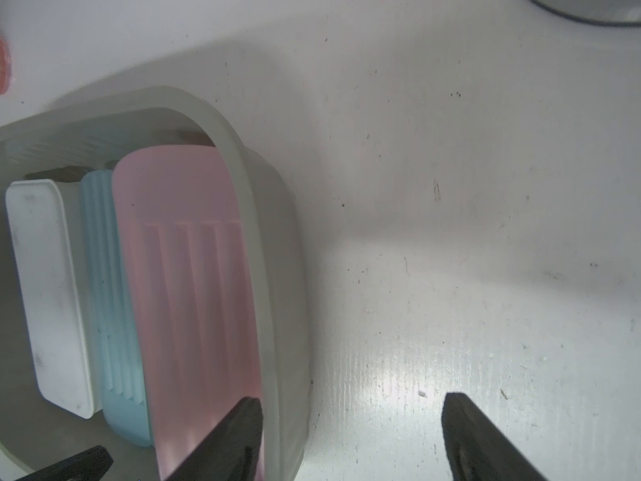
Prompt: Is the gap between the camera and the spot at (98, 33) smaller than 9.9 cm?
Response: No.

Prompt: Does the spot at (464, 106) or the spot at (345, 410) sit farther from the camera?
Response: spot at (345, 410)

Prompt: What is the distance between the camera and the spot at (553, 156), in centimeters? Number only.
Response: 12.3

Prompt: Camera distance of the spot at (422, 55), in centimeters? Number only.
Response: 13.9

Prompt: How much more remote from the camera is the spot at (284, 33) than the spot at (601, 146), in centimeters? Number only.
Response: 4.9

